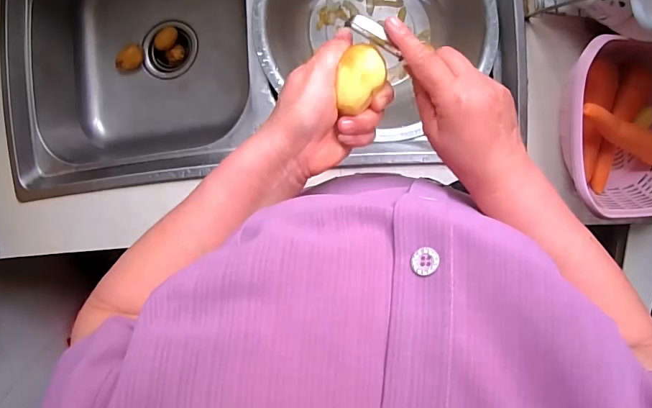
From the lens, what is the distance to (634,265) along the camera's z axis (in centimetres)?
60.6

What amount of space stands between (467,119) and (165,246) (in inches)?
9.72

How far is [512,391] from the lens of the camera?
0.179 meters

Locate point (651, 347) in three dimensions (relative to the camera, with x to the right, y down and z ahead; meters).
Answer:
(0.276, 0.110, 0.282)

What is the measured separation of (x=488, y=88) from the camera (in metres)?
0.307

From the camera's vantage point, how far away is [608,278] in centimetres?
30.5

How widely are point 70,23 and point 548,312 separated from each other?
804 millimetres

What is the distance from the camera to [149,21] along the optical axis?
707 millimetres

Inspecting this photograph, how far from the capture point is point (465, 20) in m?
0.586

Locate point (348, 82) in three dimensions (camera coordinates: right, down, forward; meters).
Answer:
(0.017, -0.092, 0.321)

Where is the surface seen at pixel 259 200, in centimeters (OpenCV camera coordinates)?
(-5.1, -0.3, 33.6)

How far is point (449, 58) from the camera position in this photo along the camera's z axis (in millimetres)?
313

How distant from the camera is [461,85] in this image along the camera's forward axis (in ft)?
0.996

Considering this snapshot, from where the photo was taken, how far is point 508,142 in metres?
0.314
